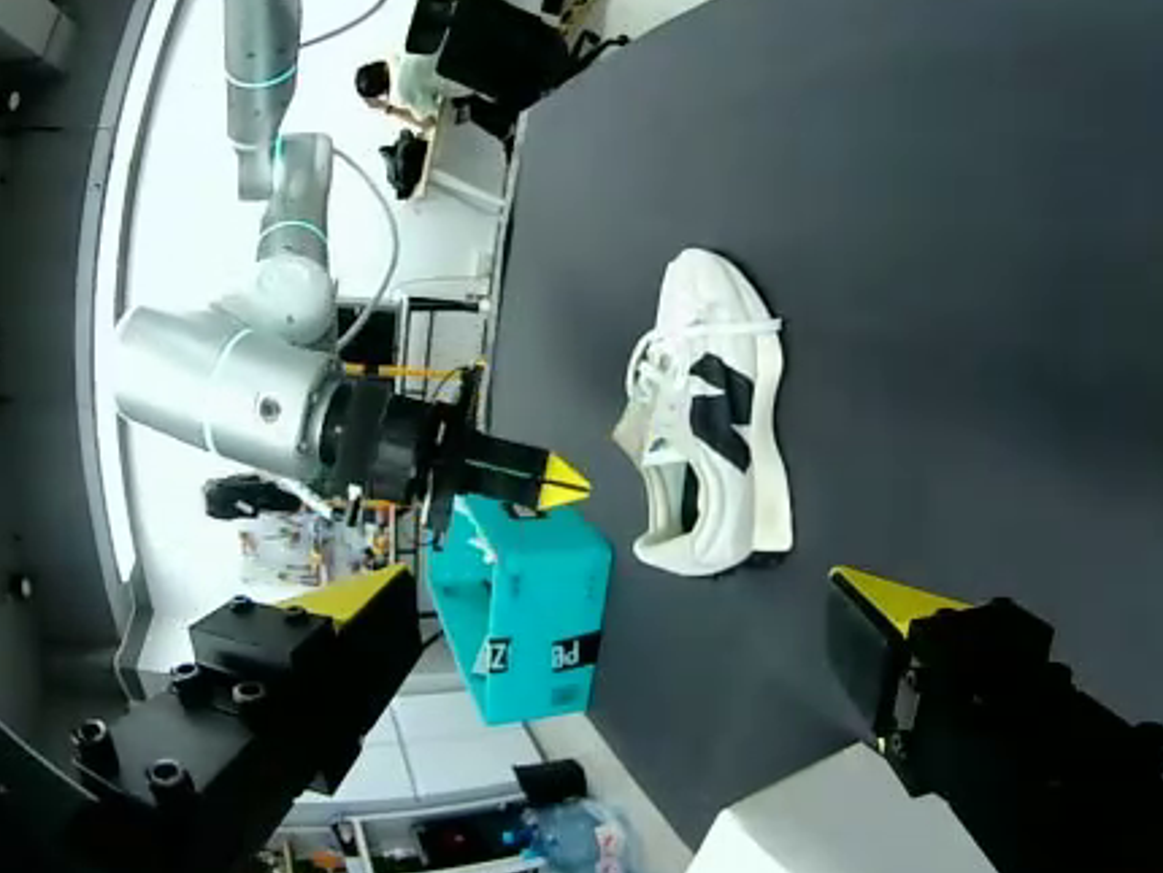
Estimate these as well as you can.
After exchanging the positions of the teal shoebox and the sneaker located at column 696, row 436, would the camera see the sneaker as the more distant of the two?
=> yes
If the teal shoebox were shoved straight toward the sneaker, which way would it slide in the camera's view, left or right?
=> right
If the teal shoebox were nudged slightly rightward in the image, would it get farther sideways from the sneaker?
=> no
